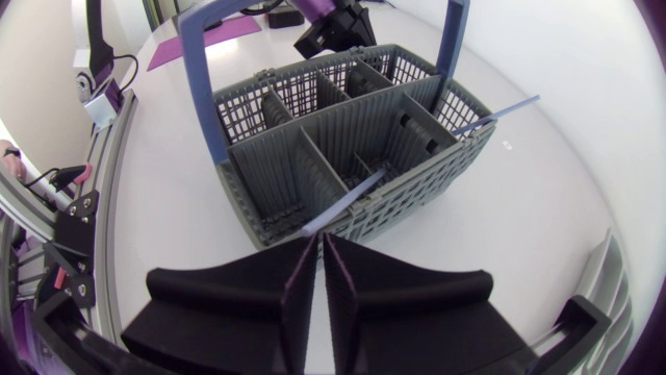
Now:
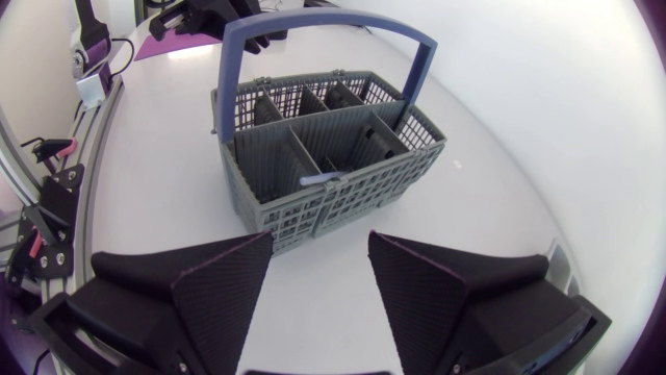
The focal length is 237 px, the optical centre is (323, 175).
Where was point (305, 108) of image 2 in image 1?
[323, 98]
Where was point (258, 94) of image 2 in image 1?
[263, 90]
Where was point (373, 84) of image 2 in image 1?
[400, 59]
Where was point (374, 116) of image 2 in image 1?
[406, 98]
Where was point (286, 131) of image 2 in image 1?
[298, 134]
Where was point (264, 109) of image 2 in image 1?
[272, 108]
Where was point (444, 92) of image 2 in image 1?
[479, 61]
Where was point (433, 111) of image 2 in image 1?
[471, 84]
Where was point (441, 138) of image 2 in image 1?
[487, 114]
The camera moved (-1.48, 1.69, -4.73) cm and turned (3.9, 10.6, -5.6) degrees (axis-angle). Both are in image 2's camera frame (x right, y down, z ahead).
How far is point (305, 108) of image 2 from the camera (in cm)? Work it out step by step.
Match in image 1: (323, 98)
Lens distortion: small
Without the rotation = (323, 98) rotated by (-3.9, -10.6, 5.6) degrees = (286, 113)
Parallax in x = 286 - 305 = -19 px
Pixels from centre = 286 - 323 = -37 px
Depth = (focal length × move right - pixels from centre × move ahead) / parallax = (237 × (-1.48) - (-37) × (-4.73)) / (-19) = (-350.76 - 175.01) / (-19) = -525.77 / (-19) = 27.7 cm
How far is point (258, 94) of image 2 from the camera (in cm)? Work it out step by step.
Match in image 1: (263, 90)
Lens distortion: small
Without the rotation = (263, 90) rotated by (-3.9, -10.6, 5.6) degrees = (224, 95)
Parallax in x = 224 - 258 = -34 px
Pixels from centre = 224 - 323 = -99 px
Depth = (focal length × move right - pixels from centre × move ahead) / parallax = (237 × (-1.48) - (-99) × (-4.73)) / (-34) = (-350.76 - 468.27) / (-34) = -819.03 / (-34) = 24.1 cm
